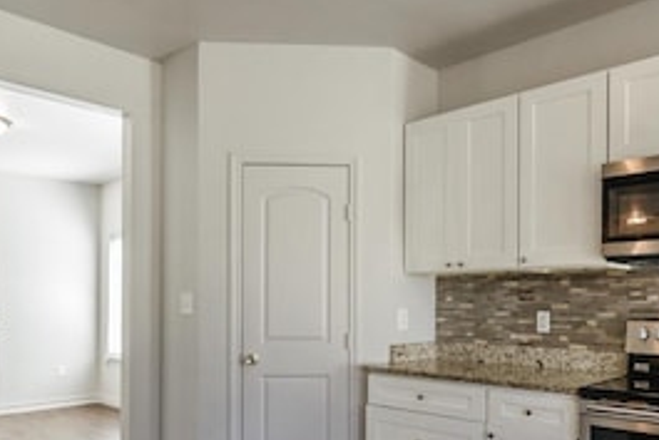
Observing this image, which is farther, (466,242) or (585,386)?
(466,242)

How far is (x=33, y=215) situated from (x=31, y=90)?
4.21 meters

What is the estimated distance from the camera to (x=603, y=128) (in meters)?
2.55

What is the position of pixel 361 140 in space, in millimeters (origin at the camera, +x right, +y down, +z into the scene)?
(210, -410, 3474)

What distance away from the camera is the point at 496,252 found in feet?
9.53

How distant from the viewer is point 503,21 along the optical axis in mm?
3133

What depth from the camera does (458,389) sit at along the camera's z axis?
8.75ft

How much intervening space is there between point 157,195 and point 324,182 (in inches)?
40.5

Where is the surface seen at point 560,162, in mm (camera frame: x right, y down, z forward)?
(1051, -244, 2686)

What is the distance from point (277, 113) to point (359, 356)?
1.41 meters

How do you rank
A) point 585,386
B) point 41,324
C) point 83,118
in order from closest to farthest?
point 585,386
point 83,118
point 41,324

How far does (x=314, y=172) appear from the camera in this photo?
11.4ft

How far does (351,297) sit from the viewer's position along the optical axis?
3341mm

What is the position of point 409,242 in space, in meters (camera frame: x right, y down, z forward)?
(0.47, 0.14, 3.40)

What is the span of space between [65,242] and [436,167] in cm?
550

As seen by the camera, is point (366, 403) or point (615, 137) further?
point (366, 403)

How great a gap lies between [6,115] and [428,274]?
3514mm

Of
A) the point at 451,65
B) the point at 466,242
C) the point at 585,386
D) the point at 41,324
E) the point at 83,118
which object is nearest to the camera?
the point at 585,386

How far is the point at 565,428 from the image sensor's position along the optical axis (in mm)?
2232

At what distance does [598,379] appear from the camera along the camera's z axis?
262 centimetres

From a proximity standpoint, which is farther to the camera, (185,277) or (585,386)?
(185,277)

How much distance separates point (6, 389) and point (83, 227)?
1973 millimetres

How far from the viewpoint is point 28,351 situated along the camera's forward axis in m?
7.00
